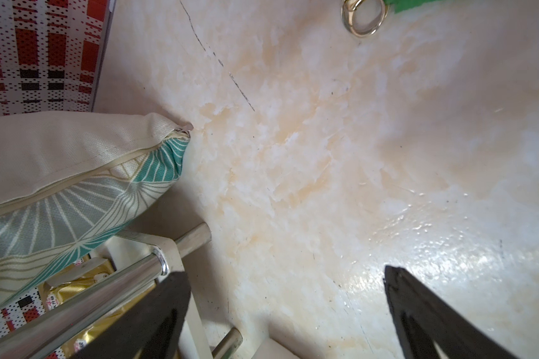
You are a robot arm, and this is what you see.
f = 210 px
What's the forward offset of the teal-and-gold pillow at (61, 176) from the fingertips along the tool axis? 4.1 in
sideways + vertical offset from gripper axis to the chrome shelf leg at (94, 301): 7.1 in left, then 4.2 in down
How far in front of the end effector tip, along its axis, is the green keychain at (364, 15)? 3.9 in
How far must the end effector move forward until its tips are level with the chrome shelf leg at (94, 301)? 2.4 in
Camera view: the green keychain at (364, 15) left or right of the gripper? Right
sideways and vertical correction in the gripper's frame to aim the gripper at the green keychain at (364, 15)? 1.9 in right, then 4.2 in up
